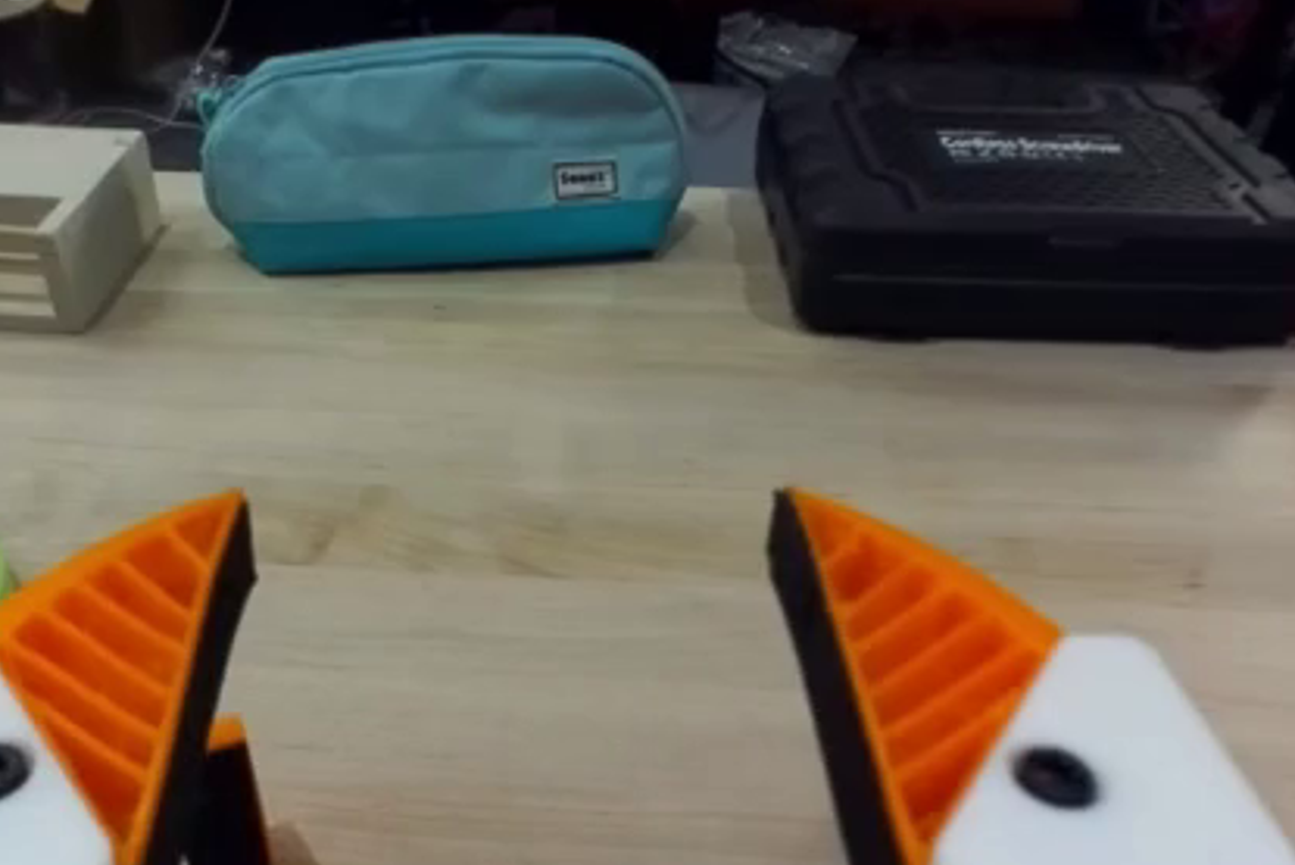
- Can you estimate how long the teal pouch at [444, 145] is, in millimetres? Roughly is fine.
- 235 mm
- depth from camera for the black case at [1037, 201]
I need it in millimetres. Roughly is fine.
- 492 mm
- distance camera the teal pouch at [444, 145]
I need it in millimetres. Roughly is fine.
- 543 mm
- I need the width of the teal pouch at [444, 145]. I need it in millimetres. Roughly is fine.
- 106 mm
